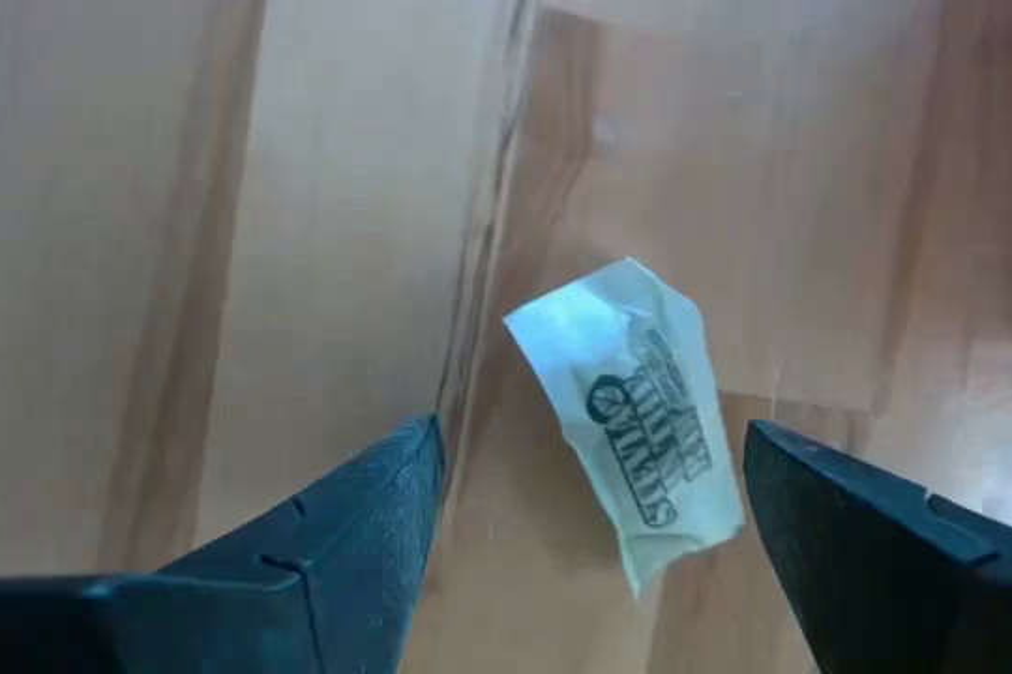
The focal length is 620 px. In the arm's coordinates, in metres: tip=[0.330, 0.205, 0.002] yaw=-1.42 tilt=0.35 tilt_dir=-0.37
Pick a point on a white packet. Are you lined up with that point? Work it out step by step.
White packet: pixel (636, 435)
Where the gripper would land: (599, 444)
Offset right in the image ≈ 0.006 m
Offset up in the image ≈ 0.001 m
Image right, in the arm's axes = (cos(yaw), sin(yaw)) = (cos(-1.42), sin(-1.42)) = (0.150, -0.989)
Image up, in the arm's axes = (-sin(yaw), cos(yaw)) = (0.989, 0.150)
Move = offset right × image right + offset up × image up = 0.006 × (0.150, -0.989) + 0.001 × (0.989, 0.150) = (0.002, -0.006) m
Goal = tip + move = (0.330, 0.205) + (0.002, -0.006) = (0.332, 0.199) m
Length of the move = √(0.002² + (-0.006)²) = 0.006 m
Lined up (within 0.02 m)? 0.006 < 0.02, so yes
